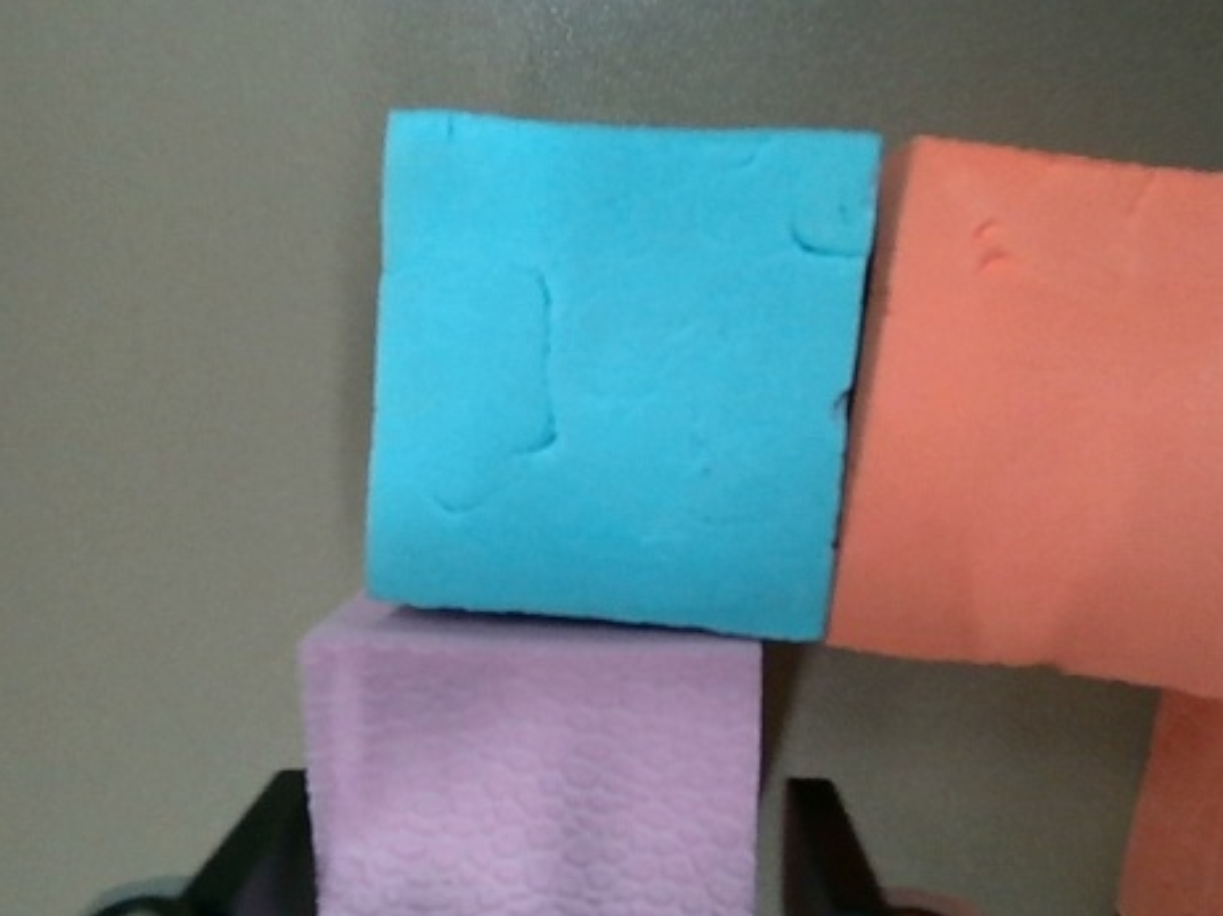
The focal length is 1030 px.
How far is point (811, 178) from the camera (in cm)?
11.9
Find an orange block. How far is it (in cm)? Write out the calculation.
Position in the image: (1126, 366)
Edges: (1099, 673), (1164, 171)
Size in the image = sqrt((1164 - 1099)^2 + (673 - 171)^2) = 506 px
Real size ≈ 5.8 cm
Depth = focal length * real size / size in the image = 1030 * 5.8 / 506 = 11.8 cm
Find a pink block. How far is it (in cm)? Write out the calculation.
Position in the image: (538, 784)
Edges: (315, 837), (752, 845)
Size in the image = sqrt((752 - 315)^2 + (845 - 837)^2) = 437 px
Real size ≈ 5.6 cm
Depth = focal length * real size / size in the image = 1030 * 5.6 / 437 = 13.2 cm
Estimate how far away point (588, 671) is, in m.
0.125
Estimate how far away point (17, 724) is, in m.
0.205
